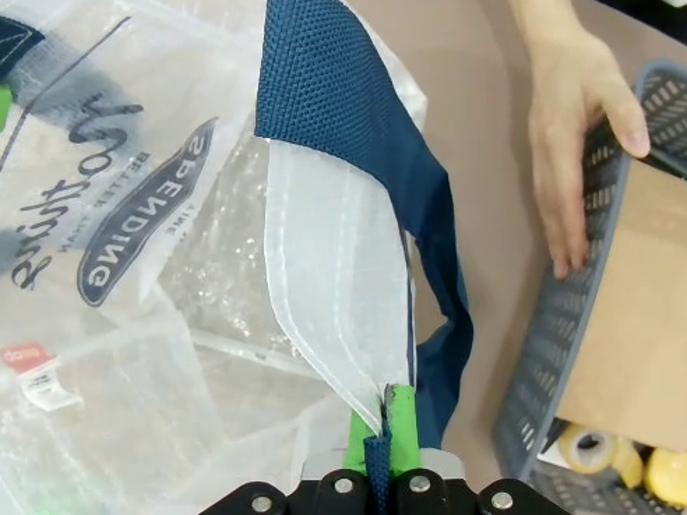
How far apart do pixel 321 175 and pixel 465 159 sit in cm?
31.1

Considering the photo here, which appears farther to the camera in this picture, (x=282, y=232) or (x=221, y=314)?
(x=221, y=314)

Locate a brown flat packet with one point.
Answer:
[655,302]

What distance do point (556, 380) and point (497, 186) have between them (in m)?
0.187

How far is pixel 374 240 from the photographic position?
4.95 inches

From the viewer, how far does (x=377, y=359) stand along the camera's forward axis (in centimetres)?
12.3

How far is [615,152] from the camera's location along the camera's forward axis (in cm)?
27.0

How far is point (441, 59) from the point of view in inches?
16.02

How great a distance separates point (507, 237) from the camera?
39.7cm

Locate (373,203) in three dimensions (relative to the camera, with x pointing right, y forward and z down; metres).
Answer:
(0.008, 0.125, -0.014)

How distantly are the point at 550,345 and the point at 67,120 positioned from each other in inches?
12.26

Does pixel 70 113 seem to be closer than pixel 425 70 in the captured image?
Yes

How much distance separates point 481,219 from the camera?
0.398 meters

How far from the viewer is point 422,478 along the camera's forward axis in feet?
0.318

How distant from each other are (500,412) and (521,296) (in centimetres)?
9.6

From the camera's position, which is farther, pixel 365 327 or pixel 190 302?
pixel 190 302

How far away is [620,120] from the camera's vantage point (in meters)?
0.248

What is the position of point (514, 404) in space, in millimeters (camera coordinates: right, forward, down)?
(126, 342, 105)
